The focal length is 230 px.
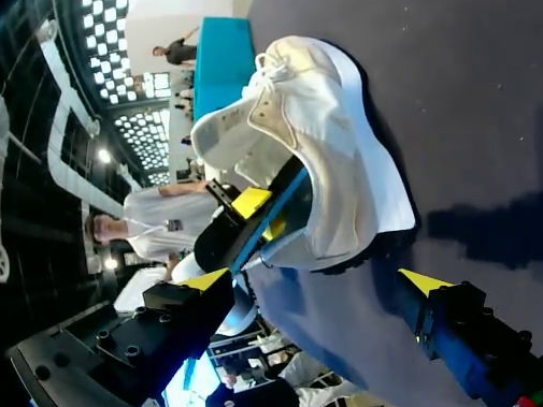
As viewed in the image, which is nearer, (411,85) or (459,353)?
(459,353)

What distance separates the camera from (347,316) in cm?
28.3

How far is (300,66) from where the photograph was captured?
7.61 inches

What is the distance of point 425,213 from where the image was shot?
0.150m

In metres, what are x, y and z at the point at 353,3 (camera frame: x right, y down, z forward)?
(0.077, -0.222, 0.164)

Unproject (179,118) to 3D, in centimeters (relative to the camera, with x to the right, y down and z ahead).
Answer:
(-296.8, -252.8, 626.6)

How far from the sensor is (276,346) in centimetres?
333.0

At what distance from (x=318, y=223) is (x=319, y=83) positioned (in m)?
0.126

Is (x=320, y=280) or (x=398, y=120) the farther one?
(x=320, y=280)

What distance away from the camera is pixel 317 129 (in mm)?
156

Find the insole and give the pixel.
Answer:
(285, 201)

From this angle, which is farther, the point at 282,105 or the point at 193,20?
the point at 193,20

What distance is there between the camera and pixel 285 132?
0.508ft

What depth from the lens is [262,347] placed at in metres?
3.269

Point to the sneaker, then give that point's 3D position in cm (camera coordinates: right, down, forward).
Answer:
[320,141], at (3.4, -4.4, 15.4)

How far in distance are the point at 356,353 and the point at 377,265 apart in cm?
18.0

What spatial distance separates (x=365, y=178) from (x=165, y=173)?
27.577ft

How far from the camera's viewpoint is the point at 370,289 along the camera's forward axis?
0.230m

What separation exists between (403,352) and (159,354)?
25.6cm
